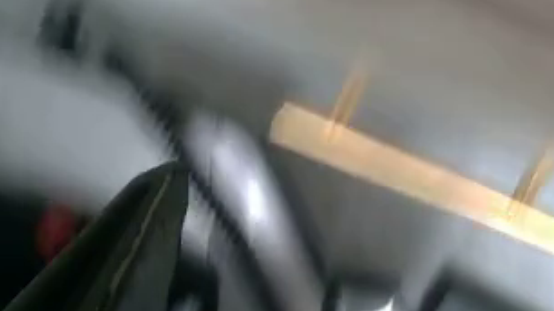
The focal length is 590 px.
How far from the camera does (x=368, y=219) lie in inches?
29.87

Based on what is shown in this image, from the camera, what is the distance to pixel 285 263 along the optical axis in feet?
1.682

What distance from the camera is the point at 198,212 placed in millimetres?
504

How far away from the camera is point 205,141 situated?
510 millimetres

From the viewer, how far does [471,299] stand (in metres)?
0.741

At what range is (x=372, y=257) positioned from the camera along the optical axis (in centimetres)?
76.7

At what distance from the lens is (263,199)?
1.671ft

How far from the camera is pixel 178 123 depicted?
20.46 inches
